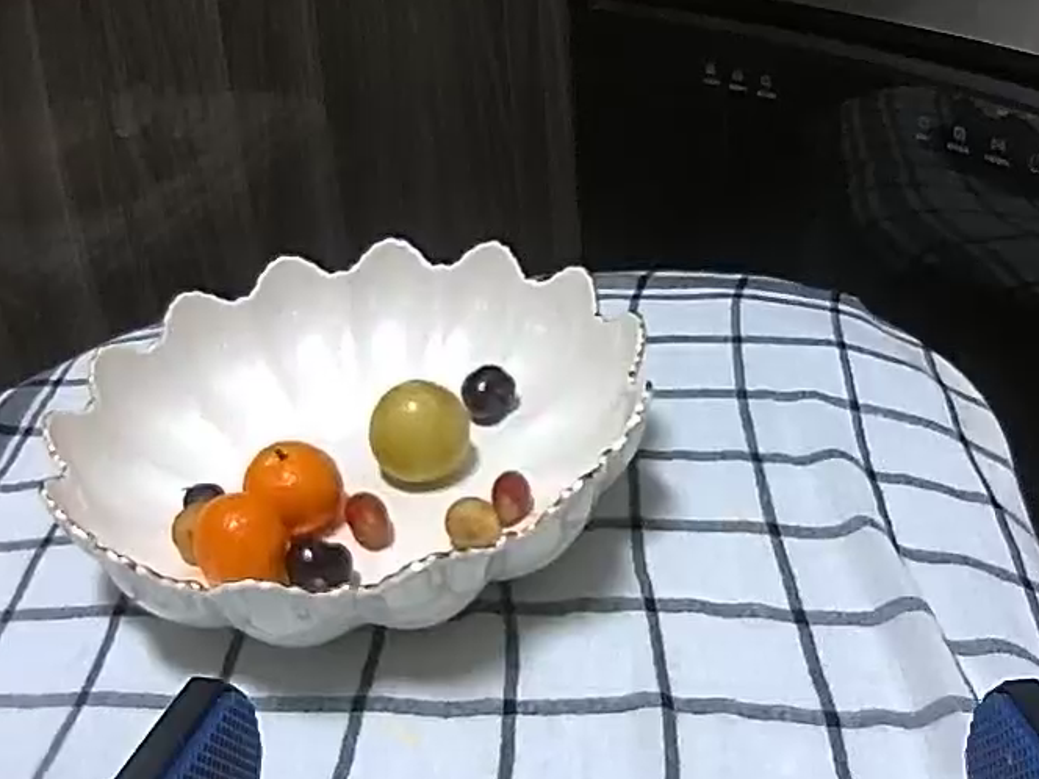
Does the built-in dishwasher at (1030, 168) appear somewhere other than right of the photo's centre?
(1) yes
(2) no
(2)
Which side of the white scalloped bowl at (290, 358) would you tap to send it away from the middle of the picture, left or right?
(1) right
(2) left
(1)
